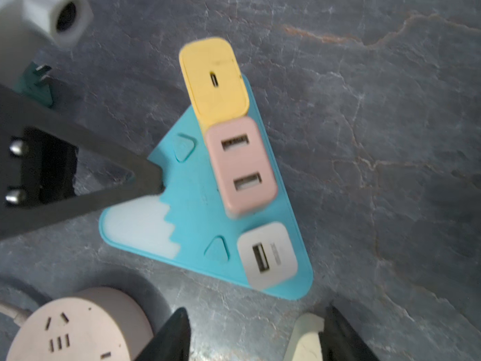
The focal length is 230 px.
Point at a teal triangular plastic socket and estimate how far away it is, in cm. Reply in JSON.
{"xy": [194, 191], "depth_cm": 13.9}
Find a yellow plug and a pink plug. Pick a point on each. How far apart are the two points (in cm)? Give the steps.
Yellow plug: pixel (213, 82), depth ≈ 11.2 cm
Pink plug: pixel (242, 167), depth ≈ 10.0 cm
Gap in the image plane ≈ 4.2 cm
Depth gap = 11.2 - 10.0 = 1.2 cm
Total distance = √(gap in the image plane² + depth gap²) = √(4.2² + 1.2²) = 4.4 cm
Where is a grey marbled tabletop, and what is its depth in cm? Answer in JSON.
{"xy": [420, 169], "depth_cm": 17.0}
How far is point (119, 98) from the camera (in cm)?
20.9
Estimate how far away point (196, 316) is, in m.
0.18
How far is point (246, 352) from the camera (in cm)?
16.9
